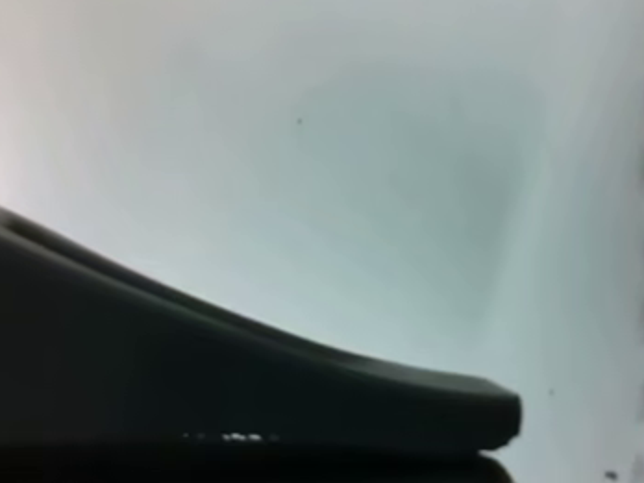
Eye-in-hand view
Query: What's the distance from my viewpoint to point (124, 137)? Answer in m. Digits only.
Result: 0.217
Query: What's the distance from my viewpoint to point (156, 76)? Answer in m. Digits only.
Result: 0.213
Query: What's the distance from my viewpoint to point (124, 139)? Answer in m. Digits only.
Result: 0.217
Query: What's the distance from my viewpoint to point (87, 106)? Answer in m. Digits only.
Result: 0.222
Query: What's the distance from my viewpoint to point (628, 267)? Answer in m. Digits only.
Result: 0.165
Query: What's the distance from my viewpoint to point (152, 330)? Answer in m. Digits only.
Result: 0.108
